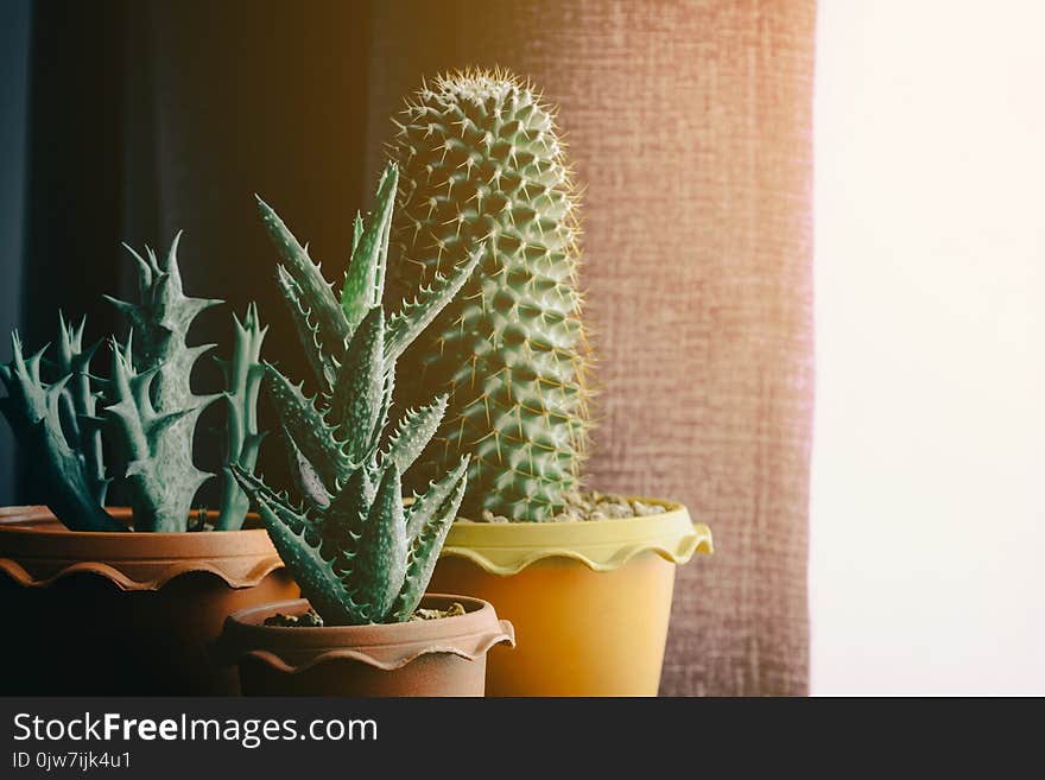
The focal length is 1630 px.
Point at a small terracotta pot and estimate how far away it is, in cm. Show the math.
Pixel: (366, 653)
Opposite edges: (221, 653), (513, 644)
Size in pixels = √((513 − 221)² + (653 − 644)²) = 292 px
Physical size ≈ 8.9 cm
Distance from the camera = focal length × physical size ÷ size in pixels = 1630 × 8.9 ÷ 292 = 49.7 cm
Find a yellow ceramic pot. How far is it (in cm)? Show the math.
Pixel: (575, 596)
Opposite edges: (432, 589), (710, 551)
Size in pixels = √((710 − 432)² + (589 − 551)²) = 281 px
Physical size ≈ 10.3 cm
Distance from the camera = focal length × physical size ÷ size in pixels = 1630 × 10.3 ÷ 281 = 59.7 cm
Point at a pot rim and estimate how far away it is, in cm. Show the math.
Pixel: (362, 639)
Opposite edges: (217, 641), (514, 629)
Size in pixels = √((514 − 217)² + (641 − 629)²) = 297 px
Physical size ≈ 9.0 cm
Distance from the camera = focal length × physical size ÷ size in pixels = 1630 × 9.0 ÷ 297 = 49.4 cm
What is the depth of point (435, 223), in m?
0.634
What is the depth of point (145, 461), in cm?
56.9
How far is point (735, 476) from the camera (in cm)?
78.4
